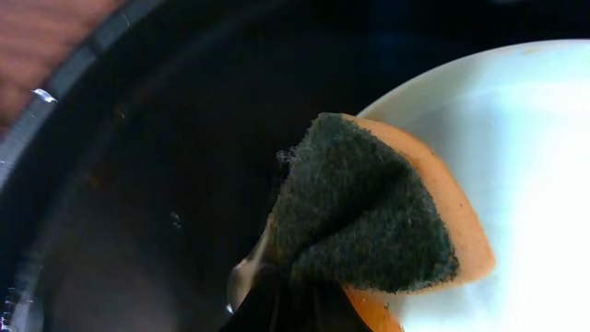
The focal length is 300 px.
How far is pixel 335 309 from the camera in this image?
0.202 ft

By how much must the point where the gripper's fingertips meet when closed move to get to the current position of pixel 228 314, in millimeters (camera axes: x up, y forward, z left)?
(-22, 16, 25)

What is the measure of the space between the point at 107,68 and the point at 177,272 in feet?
0.260

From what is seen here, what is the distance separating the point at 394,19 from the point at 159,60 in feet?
0.293

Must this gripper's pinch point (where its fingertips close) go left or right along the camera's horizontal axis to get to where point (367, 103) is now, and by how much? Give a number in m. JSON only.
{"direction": "right", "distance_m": 0.026}

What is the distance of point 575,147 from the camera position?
10.6 cm

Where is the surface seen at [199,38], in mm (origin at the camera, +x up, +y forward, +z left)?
(49, 113, 37)

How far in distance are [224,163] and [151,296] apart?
57 mm

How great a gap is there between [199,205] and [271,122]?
0.041 m

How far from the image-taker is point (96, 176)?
114mm

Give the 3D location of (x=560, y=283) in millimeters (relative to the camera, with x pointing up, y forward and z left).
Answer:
(-42, 106, -94)

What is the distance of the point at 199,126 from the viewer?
113mm

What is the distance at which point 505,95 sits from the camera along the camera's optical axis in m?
0.106

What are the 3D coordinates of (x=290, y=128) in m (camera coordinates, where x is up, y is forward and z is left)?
(0.014, 0.112, 0.003)

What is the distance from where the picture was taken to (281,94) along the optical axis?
0.368 ft

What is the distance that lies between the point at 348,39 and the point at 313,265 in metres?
0.082

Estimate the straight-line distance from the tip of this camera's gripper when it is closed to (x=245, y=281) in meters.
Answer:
0.024

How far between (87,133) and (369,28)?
11.3 cm

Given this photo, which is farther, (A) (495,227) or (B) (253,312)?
(A) (495,227)

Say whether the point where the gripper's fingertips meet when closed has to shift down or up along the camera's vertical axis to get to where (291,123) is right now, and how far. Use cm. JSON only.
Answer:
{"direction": "up", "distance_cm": 5.0}

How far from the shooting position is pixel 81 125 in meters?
0.110

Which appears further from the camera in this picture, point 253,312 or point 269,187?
point 269,187

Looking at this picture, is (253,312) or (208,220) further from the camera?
(208,220)

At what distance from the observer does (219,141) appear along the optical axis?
11.3 centimetres

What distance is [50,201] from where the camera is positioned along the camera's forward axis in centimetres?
11.0
